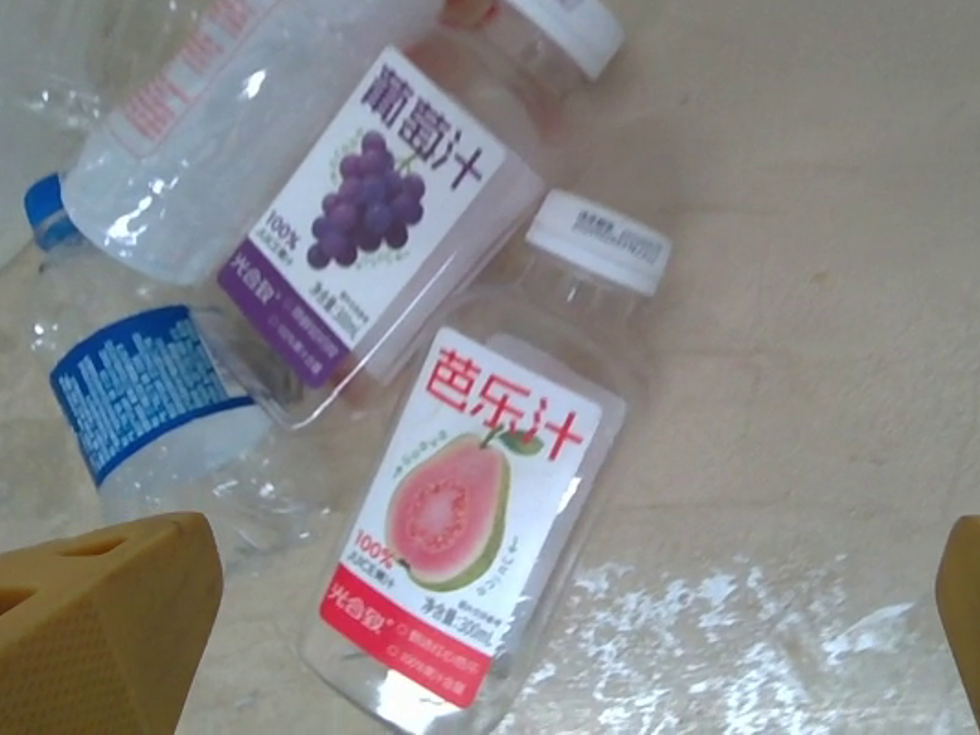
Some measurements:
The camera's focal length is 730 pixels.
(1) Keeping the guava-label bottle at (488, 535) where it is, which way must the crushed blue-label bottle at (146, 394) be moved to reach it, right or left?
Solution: right
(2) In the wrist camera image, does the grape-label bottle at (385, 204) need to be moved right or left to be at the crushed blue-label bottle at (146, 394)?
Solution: left
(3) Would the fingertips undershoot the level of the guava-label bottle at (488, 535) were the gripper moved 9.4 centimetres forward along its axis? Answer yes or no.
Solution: No.
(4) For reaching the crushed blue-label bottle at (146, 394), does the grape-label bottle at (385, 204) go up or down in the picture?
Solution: down
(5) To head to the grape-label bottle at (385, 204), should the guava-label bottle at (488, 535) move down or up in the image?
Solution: up
